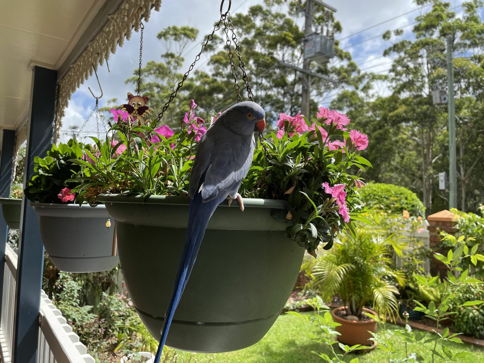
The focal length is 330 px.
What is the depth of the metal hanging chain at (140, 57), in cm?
110.1
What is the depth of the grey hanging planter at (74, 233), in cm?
111.6
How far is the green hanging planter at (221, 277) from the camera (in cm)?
49.3
